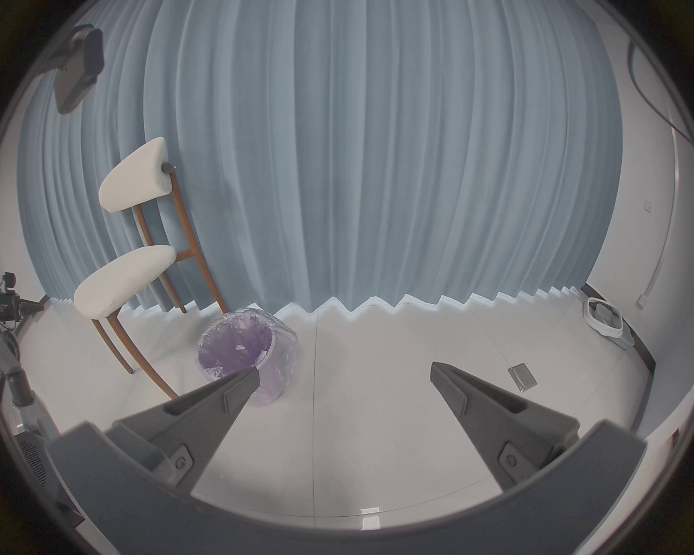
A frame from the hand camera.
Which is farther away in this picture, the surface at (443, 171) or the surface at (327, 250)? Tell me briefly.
the surface at (327, 250)
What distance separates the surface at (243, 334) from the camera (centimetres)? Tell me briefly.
I'd say 50.6 cm.
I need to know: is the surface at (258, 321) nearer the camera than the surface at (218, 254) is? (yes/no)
yes
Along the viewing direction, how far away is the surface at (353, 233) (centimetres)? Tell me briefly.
Looks like 63.9 cm.
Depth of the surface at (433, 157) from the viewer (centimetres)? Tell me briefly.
It's roughly 53.6 cm from the lens.
